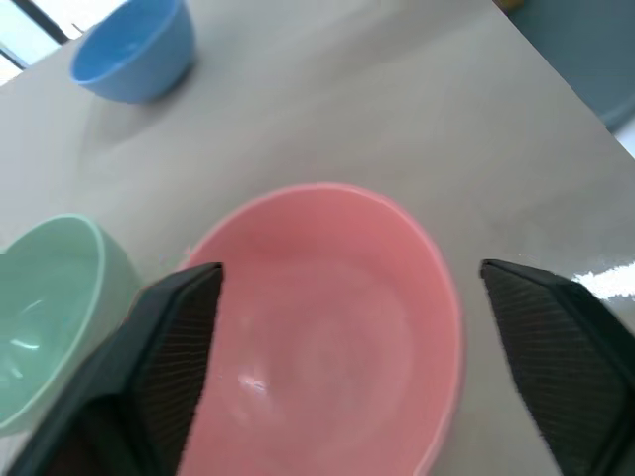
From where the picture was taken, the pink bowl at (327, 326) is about 8 inches away.
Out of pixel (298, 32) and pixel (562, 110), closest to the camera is pixel (562, 110).
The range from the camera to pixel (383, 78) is 11 inches.
